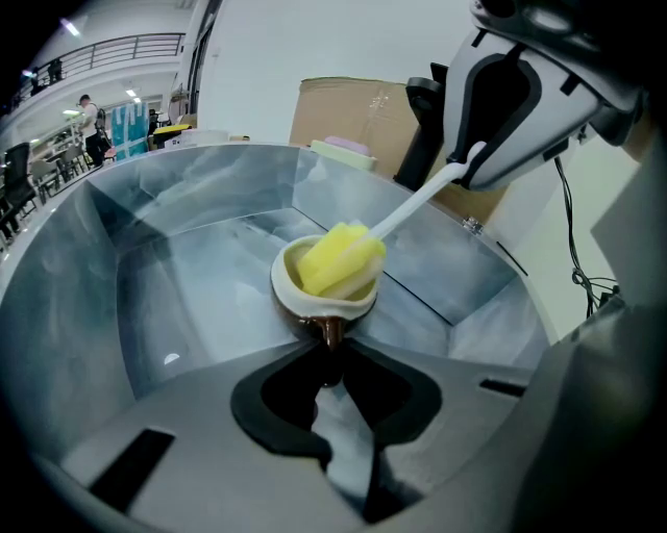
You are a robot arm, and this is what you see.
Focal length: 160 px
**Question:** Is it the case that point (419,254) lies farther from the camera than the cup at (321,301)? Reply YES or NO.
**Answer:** YES

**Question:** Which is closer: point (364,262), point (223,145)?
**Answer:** point (364,262)

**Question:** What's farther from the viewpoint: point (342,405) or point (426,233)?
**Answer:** point (426,233)

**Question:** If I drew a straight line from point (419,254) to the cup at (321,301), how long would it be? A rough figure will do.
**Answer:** about 7 inches

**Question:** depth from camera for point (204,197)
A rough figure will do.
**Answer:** about 8 inches

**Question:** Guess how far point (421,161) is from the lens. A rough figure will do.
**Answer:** about 8 inches

